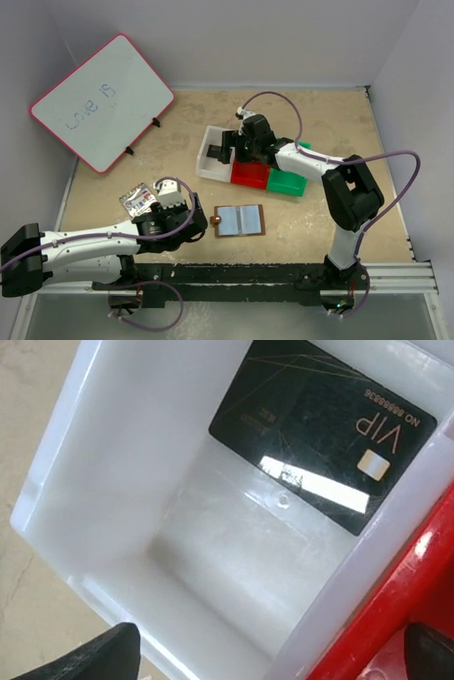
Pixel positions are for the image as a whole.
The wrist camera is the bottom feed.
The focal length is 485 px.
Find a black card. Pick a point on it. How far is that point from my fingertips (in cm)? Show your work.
Where the fingertips would meet: at (271, 631), depth: about 15.0 cm
Black card: at (322, 425), depth: about 19.9 cm
Forward = object depth - fingertip depth = 19.9 - 15.0 = 4.9 cm
Right of the fingertips: about 2.1 cm
Down from the fingertips: about -8.0 cm
Straight-line distance = sqrt(forward^2 + right^2 + down^2) = sqrt(4.9^2 + 2.1^2 + (-8.0)^2) = 9.6 cm
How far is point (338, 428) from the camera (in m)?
0.196
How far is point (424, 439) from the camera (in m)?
0.183
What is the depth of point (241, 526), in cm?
22.5
